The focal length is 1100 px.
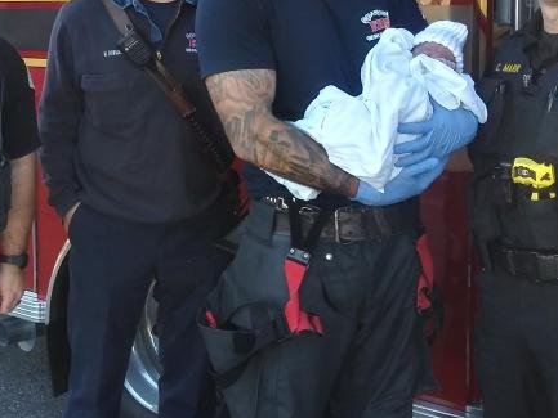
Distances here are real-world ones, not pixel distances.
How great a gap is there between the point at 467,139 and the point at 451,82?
0.13 meters

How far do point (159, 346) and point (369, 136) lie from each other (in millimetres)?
1453

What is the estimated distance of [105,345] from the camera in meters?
2.94

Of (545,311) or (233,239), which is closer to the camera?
(545,311)

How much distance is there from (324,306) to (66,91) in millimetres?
992

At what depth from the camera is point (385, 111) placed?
2.15 m

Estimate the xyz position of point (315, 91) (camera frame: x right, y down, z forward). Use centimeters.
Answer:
(8, -25, 237)

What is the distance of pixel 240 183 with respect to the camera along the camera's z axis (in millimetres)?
3048

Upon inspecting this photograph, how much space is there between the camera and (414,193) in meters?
2.34

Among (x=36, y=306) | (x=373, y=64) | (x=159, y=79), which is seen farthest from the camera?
(x=36, y=306)

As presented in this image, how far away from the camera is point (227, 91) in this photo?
2.27m

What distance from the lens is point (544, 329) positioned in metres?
2.31

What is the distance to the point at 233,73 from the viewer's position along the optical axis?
2.26 meters

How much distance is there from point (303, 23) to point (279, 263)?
0.52m

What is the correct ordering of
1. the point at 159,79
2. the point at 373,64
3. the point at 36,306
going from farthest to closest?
1. the point at 36,306
2. the point at 159,79
3. the point at 373,64

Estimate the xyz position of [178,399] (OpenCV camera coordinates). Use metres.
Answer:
(-0.28, 0.53, 3.12)

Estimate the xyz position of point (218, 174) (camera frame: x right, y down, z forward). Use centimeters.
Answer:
(-16, -9, 293)

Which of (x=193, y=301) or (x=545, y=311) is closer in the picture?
(x=545, y=311)

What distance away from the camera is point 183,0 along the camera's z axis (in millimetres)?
2868

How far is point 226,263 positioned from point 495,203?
2.97 ft

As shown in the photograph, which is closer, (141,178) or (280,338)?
(280,338)

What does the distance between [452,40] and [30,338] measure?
5.82 feet

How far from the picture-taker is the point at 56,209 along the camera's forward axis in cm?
299
